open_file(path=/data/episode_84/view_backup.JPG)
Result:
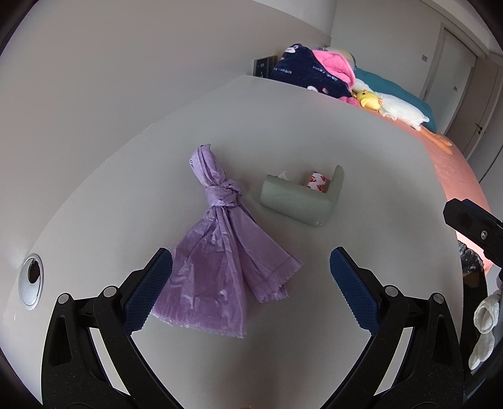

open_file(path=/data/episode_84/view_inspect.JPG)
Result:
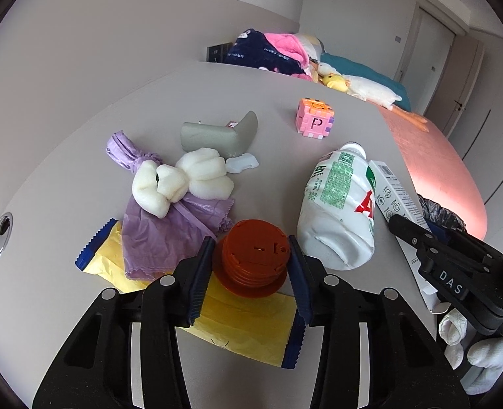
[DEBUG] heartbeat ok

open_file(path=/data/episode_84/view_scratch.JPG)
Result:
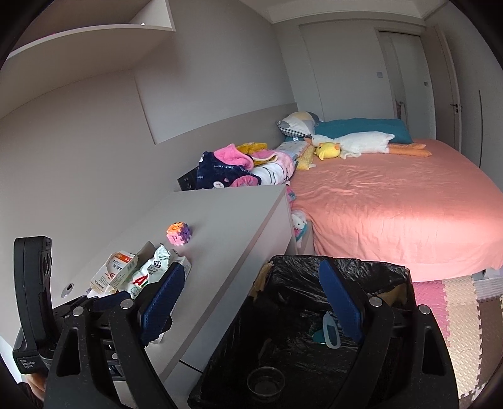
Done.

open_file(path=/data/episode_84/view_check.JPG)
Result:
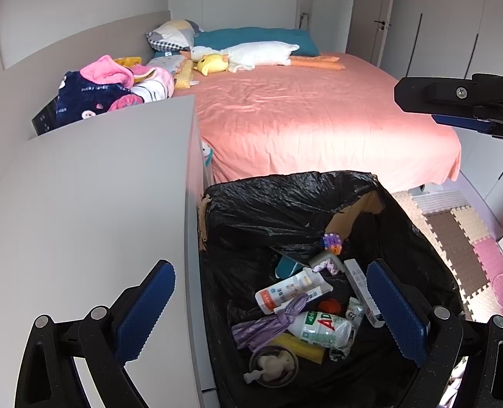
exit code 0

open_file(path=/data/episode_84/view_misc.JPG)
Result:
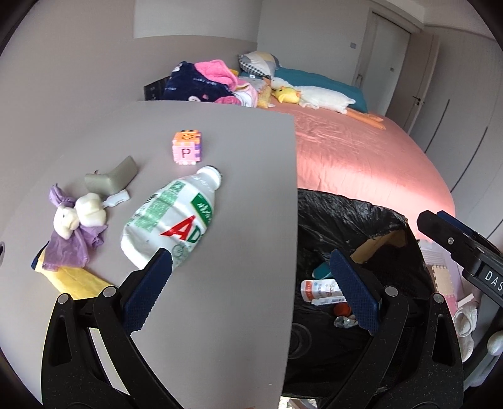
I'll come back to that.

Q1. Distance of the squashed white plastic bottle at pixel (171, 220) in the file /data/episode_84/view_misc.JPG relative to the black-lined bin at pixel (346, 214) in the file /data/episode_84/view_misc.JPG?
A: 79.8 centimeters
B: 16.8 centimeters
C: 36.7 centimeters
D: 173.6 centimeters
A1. C

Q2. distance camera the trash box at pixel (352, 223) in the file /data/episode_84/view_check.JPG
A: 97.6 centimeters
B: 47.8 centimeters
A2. B

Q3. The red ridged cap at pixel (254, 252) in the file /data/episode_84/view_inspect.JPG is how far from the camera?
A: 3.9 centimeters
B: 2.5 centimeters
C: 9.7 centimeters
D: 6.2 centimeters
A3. C

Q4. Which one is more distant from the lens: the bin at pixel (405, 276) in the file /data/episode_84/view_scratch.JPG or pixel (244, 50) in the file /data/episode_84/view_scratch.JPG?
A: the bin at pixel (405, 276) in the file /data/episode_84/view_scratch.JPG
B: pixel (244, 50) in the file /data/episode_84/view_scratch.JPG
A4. B

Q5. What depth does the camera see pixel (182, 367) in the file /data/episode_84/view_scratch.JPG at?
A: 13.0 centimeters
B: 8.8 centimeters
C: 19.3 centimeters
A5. C

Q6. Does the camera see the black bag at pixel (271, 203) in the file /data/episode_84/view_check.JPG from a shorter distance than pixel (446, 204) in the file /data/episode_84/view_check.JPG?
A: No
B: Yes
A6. B

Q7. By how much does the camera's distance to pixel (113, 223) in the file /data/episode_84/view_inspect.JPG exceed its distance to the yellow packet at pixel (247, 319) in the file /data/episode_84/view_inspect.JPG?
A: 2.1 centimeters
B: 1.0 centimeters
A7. A

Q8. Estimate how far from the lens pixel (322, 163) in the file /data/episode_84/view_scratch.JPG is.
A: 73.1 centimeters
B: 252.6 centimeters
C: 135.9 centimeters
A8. C

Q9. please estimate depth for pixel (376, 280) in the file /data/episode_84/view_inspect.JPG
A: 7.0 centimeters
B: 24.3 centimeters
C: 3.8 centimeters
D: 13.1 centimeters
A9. D

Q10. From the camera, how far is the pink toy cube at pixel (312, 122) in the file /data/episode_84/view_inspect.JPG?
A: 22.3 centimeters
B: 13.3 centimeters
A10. A

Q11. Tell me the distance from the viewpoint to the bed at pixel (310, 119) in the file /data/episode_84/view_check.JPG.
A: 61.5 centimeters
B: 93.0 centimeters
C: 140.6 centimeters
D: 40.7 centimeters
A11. B

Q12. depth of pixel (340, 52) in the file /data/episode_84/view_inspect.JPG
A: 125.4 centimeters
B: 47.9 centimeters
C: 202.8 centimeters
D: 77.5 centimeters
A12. C

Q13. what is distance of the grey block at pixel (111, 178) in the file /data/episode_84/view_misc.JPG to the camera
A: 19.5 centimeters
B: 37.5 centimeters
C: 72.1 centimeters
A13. A

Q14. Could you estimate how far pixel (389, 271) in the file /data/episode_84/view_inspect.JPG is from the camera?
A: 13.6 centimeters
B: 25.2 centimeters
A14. A

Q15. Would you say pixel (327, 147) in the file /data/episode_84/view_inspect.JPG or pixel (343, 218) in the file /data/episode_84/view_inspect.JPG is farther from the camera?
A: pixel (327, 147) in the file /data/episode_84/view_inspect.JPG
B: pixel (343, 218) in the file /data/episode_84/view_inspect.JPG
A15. A

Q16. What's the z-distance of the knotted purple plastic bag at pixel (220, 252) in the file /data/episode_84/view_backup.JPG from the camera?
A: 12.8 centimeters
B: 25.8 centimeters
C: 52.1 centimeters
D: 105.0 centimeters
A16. A

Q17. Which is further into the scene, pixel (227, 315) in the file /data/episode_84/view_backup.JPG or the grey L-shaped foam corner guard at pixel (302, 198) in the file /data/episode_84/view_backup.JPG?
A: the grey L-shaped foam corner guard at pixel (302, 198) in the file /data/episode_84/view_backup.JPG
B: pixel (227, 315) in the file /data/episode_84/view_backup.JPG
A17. A

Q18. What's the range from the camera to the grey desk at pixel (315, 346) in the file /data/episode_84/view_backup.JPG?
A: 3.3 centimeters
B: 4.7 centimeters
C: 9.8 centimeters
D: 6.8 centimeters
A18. C

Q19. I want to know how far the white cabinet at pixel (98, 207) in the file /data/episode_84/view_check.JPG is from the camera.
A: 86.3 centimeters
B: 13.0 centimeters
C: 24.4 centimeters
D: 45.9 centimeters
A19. C

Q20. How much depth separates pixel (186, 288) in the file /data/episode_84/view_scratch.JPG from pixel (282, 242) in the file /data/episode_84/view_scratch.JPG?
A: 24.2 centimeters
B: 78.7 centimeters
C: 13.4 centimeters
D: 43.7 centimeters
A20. A

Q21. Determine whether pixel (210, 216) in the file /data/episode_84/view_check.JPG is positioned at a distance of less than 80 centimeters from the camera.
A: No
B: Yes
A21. B

